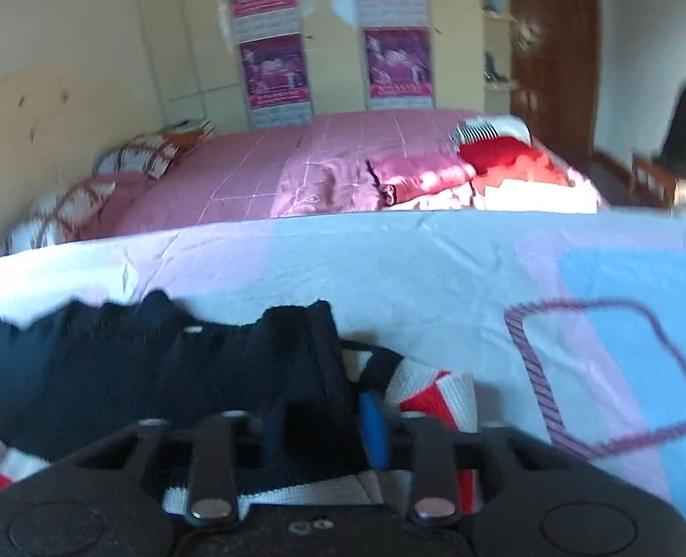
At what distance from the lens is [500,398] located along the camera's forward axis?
16.4 cm

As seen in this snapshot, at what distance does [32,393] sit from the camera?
6.29 inches

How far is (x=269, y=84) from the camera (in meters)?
2.152

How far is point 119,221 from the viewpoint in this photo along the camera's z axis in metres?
1.142

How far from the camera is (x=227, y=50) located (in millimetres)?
2001

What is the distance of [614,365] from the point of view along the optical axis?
0.165 m

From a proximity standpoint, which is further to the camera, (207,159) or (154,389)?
(207,159)

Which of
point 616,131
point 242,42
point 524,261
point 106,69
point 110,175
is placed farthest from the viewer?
point 616,131

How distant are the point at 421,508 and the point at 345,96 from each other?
2.452m

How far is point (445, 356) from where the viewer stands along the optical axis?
7.41 inches

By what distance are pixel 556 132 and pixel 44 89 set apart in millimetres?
3444

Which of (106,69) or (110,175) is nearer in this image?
(110,175)

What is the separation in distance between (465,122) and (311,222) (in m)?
1.214

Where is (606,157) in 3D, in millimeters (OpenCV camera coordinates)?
(2274, -1104, 2606)

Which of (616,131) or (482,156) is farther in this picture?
(616,131)

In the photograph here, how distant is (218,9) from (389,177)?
6.164 ft

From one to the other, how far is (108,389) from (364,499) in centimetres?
12.7

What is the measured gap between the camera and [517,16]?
2.134 meters

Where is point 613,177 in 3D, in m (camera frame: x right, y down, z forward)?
(2.095, -0.838, 2.342)

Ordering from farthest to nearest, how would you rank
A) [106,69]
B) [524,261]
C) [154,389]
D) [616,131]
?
1. [616,131]
2. [106,69]
3. [524,261]
4. [154,389]

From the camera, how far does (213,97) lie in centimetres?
219.0

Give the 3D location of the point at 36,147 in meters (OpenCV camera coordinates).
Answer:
(-1.241, -0.582, 1.124)

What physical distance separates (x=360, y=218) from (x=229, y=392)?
0.204 m
